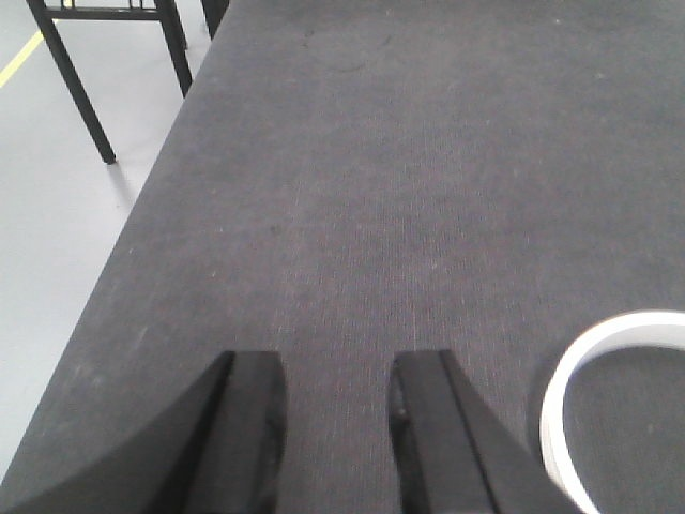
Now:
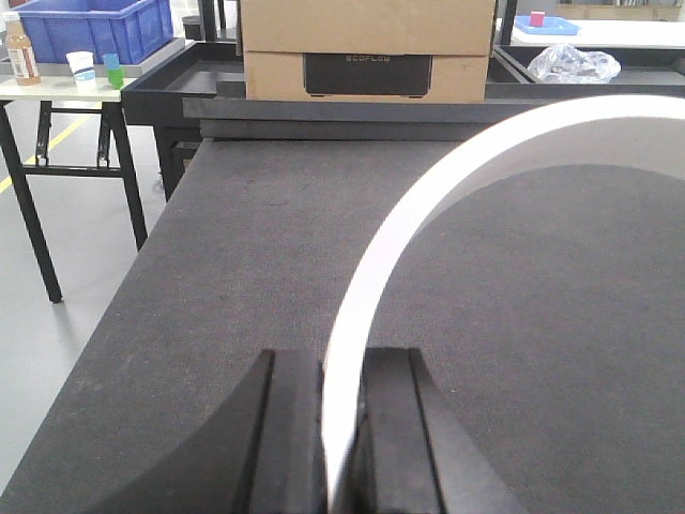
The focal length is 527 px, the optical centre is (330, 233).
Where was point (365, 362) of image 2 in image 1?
on the gripper
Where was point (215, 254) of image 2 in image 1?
[262, 153]
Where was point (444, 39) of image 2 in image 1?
out of view
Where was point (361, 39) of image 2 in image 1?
out of view
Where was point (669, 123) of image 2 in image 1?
out of view
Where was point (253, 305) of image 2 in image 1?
[318, 244]
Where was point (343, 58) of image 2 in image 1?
out of view
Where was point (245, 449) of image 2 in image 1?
on the gripper
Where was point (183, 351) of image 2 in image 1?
[217, 327]
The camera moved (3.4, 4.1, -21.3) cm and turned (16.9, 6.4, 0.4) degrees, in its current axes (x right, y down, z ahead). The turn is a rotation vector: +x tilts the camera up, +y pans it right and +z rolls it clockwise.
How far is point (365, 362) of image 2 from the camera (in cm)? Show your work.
Same point in image 1: it moves with the camera, so can't triangulate
Depth ~ 9.6 cm
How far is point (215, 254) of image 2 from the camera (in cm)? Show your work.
Same point in image 1: (262, 153)
Lens distortion: small
Corrected for the turn = (262, 153) rotated by (-16.9, -6.4, -0.4) degrees = (201, 310)
Disparity in y = 310 - 254 = 56 px
Pixels from centre = 310 - 233 = 77 px
Depth = (focal length * move down - pixels from centre * move ahead) / disparity = (527 * 4.1 - 77 * (-21.3)) / 56 = (2160.7 - (-1640.1)) / 56 = 3800.8 / 56 = 67.9 cm
